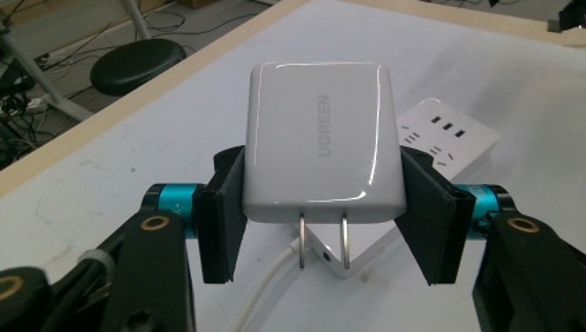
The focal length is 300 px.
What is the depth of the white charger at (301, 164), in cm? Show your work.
Real size ≈ 4.8 cm
Edges: (245, 164), (400, 164)
Size in pixels = 400 − 245 = 155 px
Depth = focal length × real size / size in pixels = 300 × 4.8 / 155 = 9.3 cm
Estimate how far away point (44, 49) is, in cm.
147.6
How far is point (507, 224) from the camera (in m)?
0.070
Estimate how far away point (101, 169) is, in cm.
34.6
